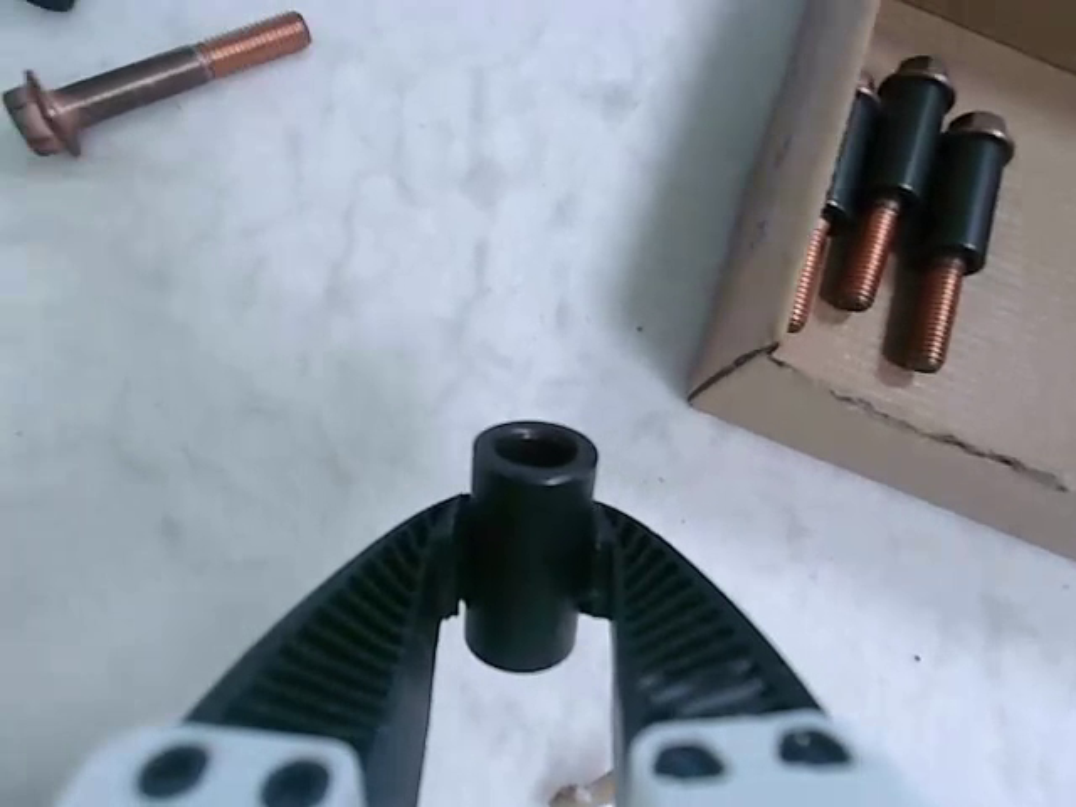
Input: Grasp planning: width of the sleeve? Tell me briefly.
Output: The sleeve: about 0.9 in.
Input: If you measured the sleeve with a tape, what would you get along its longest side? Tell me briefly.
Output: Probably 1.6 in.
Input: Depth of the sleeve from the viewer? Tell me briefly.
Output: Around 4.6 in.
